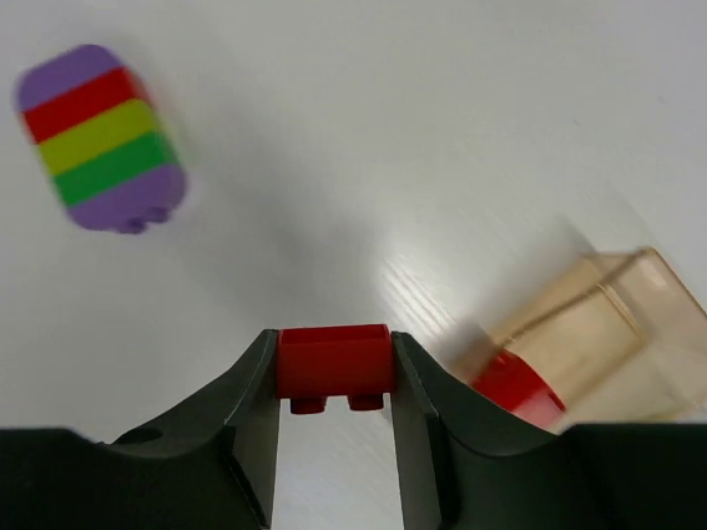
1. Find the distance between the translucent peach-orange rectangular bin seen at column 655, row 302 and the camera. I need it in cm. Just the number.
30.4
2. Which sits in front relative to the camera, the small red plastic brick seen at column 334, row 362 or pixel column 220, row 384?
pixel column 220, row 384
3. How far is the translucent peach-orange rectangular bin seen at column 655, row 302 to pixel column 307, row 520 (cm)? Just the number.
25.7
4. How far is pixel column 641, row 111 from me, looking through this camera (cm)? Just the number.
30.0
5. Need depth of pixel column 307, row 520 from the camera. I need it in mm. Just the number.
308
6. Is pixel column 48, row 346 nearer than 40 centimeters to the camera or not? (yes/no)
Yes.
